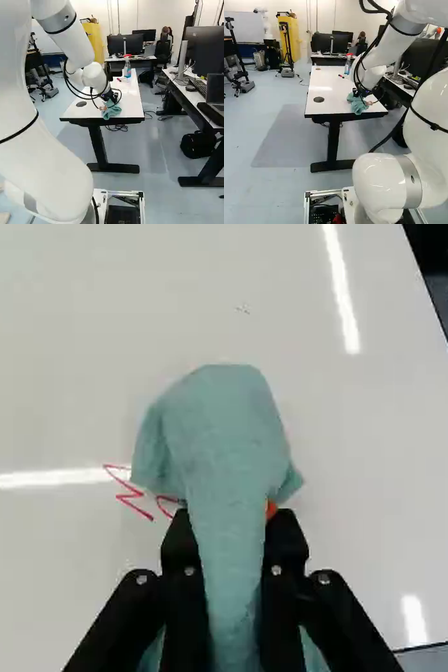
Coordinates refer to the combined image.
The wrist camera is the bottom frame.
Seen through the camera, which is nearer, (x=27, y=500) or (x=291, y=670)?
(x=291, y=670)

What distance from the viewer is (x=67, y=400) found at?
0.25 metres

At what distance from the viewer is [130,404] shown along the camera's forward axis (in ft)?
0.83

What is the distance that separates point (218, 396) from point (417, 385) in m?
0.19

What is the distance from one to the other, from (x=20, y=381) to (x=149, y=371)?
0.11 meters

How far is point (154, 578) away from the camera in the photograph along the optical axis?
130 mm

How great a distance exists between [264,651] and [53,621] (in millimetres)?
165

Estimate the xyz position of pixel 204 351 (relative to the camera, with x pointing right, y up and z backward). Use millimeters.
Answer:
(-17, 84, -271)

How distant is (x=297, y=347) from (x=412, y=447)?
13.0cm

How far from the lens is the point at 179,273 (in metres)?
0.29

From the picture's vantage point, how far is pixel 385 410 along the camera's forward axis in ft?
0.85

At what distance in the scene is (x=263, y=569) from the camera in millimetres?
130

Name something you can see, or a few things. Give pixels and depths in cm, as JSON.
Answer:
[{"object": "green towel", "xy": [218, 438], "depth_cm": 17.4}]

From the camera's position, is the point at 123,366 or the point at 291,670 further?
the point at 123,366

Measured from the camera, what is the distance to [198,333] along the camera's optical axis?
277 millimetres

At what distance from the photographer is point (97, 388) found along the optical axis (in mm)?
256

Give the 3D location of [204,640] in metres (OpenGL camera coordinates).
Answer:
(-0.007, -0.066, -0.105)

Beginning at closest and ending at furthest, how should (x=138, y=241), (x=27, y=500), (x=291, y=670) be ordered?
1. (x=291, y=670)
2. (x=27, y=500)
3. (x=138, y=241)
